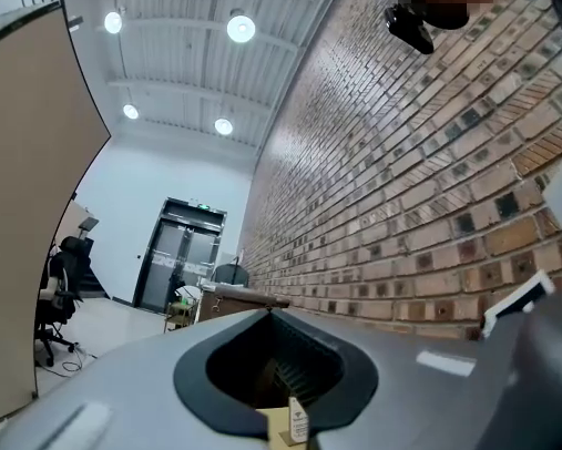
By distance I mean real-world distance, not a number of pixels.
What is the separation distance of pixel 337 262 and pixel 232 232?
412.3 cm

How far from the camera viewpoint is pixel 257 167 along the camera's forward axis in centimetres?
471.2

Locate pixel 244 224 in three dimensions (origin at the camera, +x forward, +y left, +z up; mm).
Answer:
(4100, 912, 17)

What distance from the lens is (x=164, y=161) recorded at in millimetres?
4326

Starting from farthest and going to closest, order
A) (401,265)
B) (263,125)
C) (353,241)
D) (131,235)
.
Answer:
(263,125) → (131,235) → (353,241) → (401,265)

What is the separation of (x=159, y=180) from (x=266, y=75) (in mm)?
4123

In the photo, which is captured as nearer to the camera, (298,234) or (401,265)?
(401,265)

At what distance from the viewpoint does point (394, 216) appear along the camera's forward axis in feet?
1.570

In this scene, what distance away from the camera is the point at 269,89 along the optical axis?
3787 mm

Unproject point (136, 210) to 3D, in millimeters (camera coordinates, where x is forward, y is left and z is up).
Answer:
(3625, 3912, 446)

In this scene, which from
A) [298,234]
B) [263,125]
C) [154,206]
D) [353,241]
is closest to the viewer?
[353,241]

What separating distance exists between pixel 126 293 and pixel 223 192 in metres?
3.793

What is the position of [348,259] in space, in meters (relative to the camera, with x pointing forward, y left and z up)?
(0.617, -0.261, -0.132)

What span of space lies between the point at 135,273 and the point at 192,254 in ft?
5.074

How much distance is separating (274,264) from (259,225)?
101.3 cm

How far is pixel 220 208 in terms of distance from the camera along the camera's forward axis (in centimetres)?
455.0

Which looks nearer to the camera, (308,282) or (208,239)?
(308,282)

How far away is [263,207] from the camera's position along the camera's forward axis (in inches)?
96.29

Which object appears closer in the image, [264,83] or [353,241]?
[353,241]

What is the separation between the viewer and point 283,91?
11.448ft

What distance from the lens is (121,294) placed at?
283.9cm

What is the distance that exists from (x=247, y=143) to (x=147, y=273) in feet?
16.826

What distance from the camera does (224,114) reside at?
14.548ft
